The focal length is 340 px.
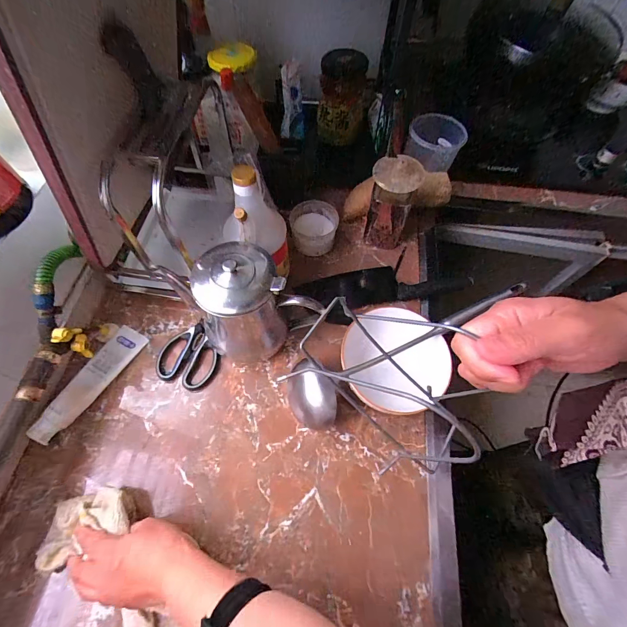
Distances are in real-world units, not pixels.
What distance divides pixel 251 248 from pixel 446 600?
44.7 cm

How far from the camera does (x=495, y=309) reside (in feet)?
0.773

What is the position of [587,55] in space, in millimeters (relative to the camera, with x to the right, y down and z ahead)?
(553, -527, 689)

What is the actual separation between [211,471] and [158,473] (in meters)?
0.067

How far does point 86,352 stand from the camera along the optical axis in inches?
17.01

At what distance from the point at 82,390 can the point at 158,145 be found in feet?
1.151

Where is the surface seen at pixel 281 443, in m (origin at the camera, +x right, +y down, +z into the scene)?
(-0.044, 0.171, 0.452)

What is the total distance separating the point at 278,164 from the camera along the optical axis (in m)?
0.586

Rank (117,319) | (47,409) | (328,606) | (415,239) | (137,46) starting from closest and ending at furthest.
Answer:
(137,46) → (328,606) → (47,409) → (117,319) → (415,239)

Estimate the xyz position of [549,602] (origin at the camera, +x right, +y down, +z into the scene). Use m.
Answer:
(0.275, 0.337, 0.428)

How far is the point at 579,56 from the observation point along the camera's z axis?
2.254 ft

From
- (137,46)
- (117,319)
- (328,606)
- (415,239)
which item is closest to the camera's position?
(137,46)

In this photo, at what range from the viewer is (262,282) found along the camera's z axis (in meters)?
0.376

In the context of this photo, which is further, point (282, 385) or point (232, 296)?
point (282, 385)

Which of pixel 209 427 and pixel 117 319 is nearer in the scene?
pixel 209 427

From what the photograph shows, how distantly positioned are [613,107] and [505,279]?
1.499 feet

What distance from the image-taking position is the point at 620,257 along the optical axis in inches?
28.19

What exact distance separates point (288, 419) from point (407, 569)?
211 mm

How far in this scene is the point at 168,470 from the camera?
43.0cm

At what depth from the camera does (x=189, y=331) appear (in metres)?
0.505

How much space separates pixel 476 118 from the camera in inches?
30.92

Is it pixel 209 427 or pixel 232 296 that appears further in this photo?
pixel 209 427

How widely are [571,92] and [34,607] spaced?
124.5cm
